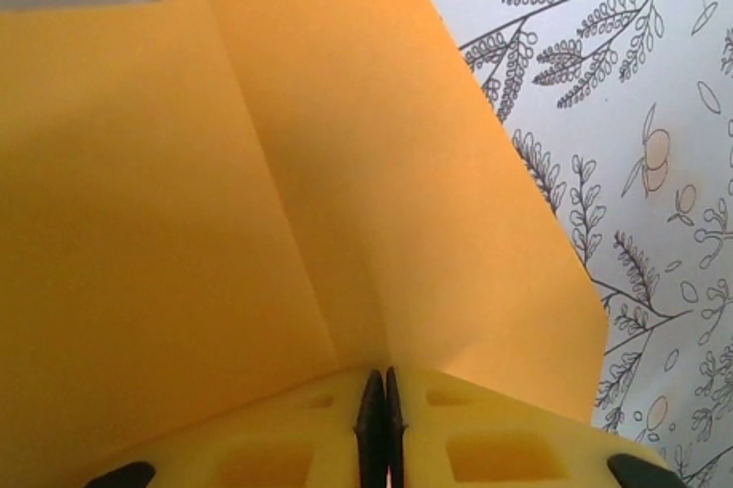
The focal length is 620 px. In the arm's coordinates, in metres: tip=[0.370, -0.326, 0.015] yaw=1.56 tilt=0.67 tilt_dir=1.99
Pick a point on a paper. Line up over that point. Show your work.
Paper: at (233, 214)
Going straight down, the gripper lands at: (378, 394)
Error right in the image ~ -0.021 m
Error up in the image ~ 0.032 m
Image right, in the arm's axes = (cos(yaw), sin(yaw)) = (cos(1.56), sin(1.56)) = (0.011, 1.000)
Image up, in the arm's axes = (-sin(yaw), cos(yaw)) = (-1.000, 0.011)
Move = error right * image right + error up * image up = -0.021 * (0.011, 1.000) + 0.032 * (-1.000, 0.011) = (-0.032, -0.021) m
Goal = tip + move = (0.370, -0.326) + (-0.032, -0.021) = (0.338, -0.347) m
Distance to move = sqrt((-0.032)**2 + (-0.021)**2) = 0.038 m
Lined up before the move (within 0.02 m)? 0.038 >= 0.02, so no
